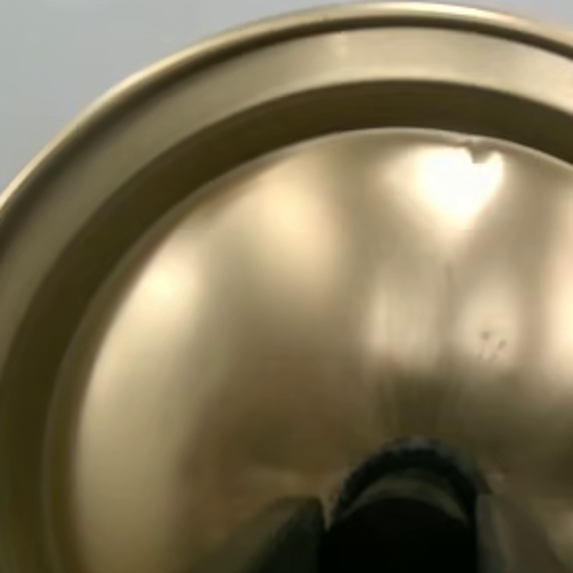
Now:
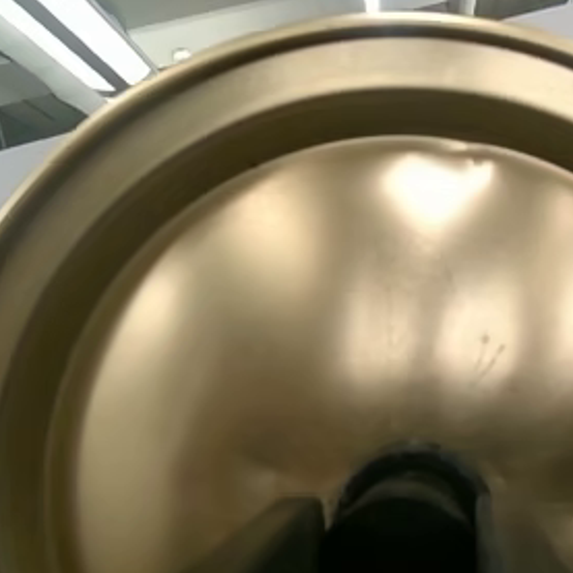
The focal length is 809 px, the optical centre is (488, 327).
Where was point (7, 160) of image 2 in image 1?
out of view
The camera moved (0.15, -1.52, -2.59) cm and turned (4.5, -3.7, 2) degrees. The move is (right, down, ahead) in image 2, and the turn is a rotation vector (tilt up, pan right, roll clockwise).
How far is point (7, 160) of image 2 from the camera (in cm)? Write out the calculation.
In image 1: out of view, so can't triangulate
Depth by eye ~ 45.3 cm
